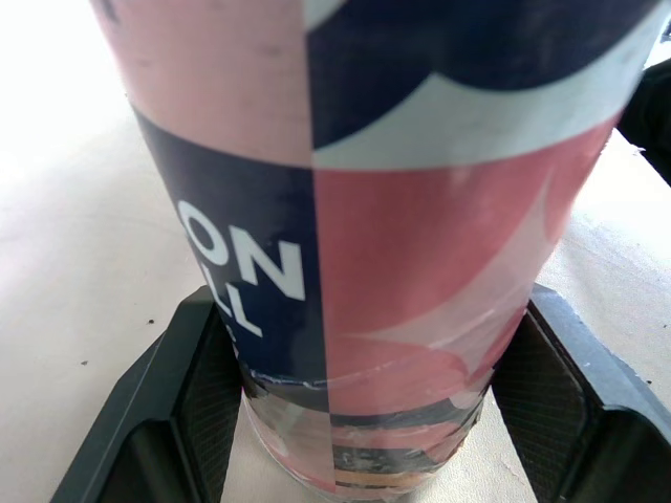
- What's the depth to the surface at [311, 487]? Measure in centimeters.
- 8.3 cm
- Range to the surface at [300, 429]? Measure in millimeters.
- 67 mm
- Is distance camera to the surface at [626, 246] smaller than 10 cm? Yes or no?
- No
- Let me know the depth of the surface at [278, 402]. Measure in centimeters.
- 6.5 cm
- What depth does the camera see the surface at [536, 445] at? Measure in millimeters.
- 67 mm
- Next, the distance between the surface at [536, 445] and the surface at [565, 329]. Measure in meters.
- 0.020 m
